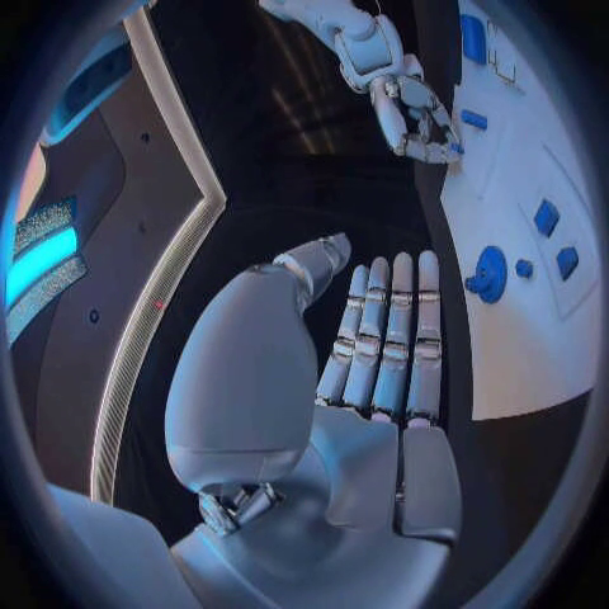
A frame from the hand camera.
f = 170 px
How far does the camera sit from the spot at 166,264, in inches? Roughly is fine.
42 in.
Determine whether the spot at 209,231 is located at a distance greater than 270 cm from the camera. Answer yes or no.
no
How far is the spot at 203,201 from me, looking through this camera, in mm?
Close to 1223 mm.
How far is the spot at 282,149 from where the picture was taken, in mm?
It's 951 mm away.
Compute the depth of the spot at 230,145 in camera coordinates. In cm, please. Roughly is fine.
The camera is 102 cm from the spot at 230,145.
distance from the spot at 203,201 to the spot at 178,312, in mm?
Just about 777 mm.
